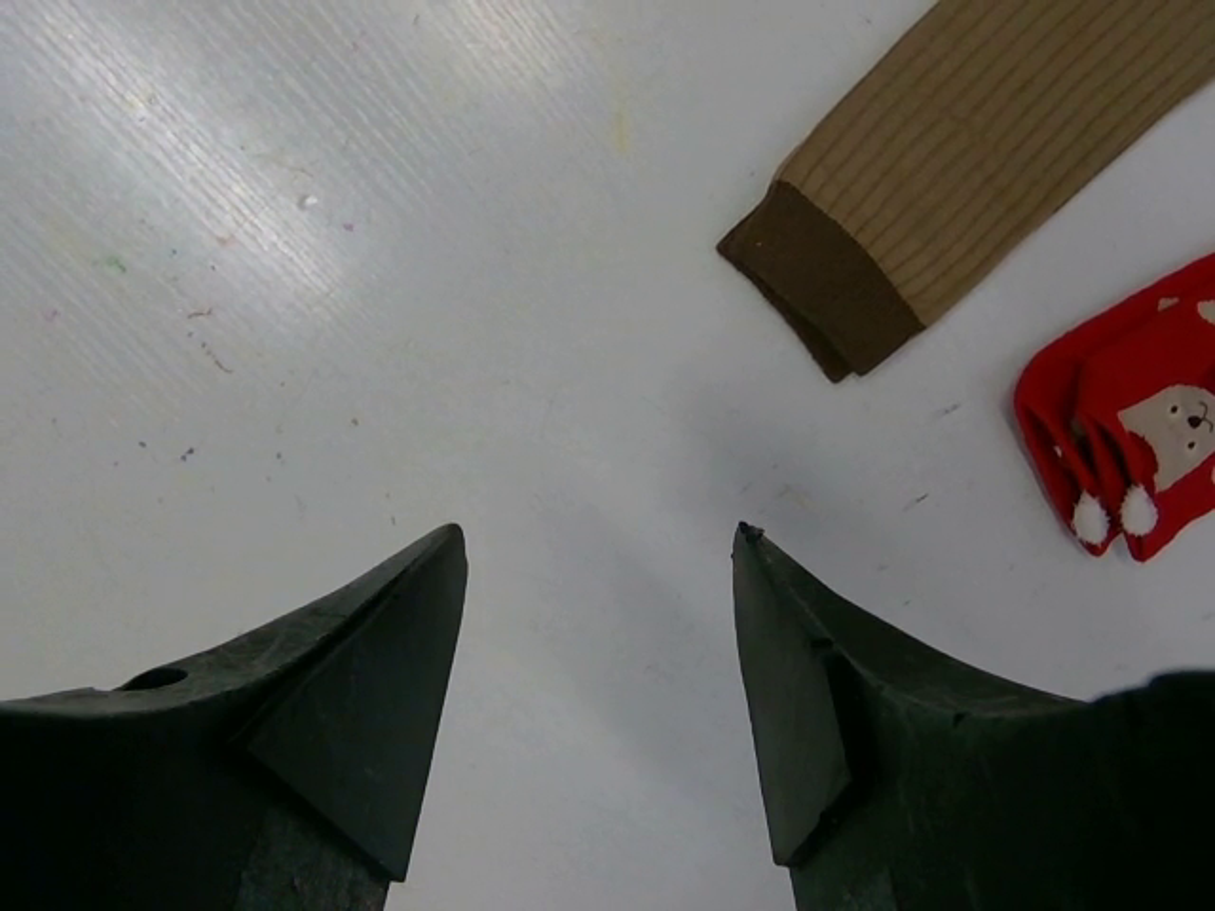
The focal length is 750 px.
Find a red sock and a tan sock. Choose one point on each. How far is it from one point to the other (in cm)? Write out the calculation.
Red sock: pixel (1130, 427), depth ≈ 26.6 cm
Tan sock: pixel (969, 162), depth ≈ 23.9 cm
Offset across the image ≈ 11.1 cm
Depth offset = 26.6 − 23.9 = 2.7 cm
Straight-line distance = √(offset across the image² + depth offset²) = √(11.1² + 2.7²) = 11.4 cm
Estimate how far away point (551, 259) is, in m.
0.253
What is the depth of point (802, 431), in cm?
27.4
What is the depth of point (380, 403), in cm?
26.6
